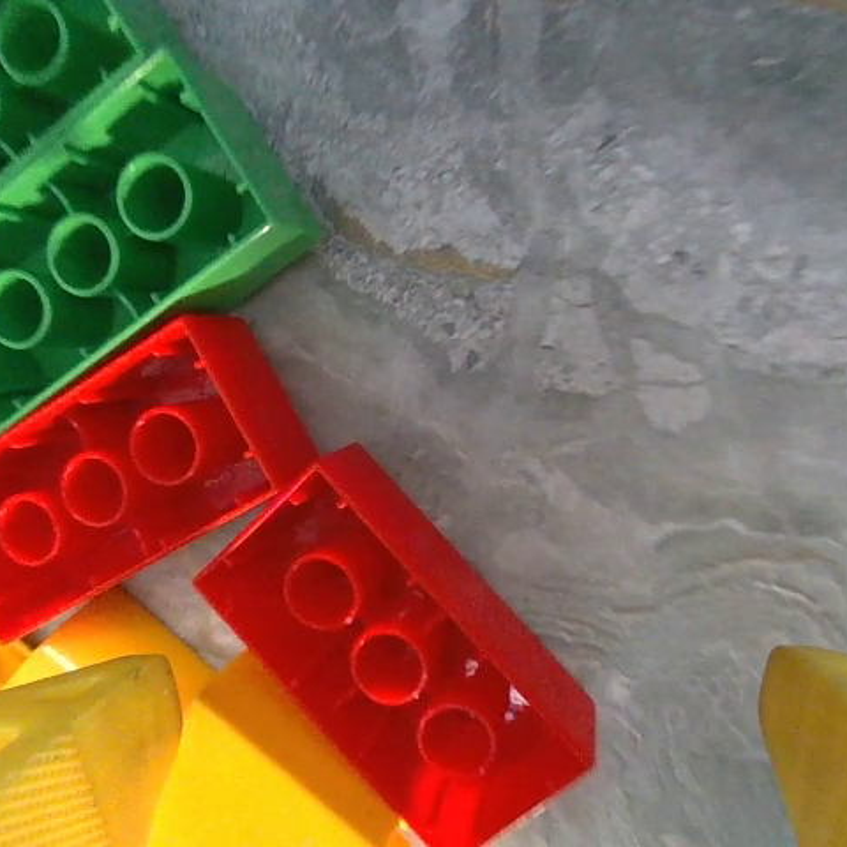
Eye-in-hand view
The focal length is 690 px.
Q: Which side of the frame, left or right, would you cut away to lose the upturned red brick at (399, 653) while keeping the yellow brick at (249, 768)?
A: right
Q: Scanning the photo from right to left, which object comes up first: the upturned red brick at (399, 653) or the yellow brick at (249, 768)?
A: the upturned red brick
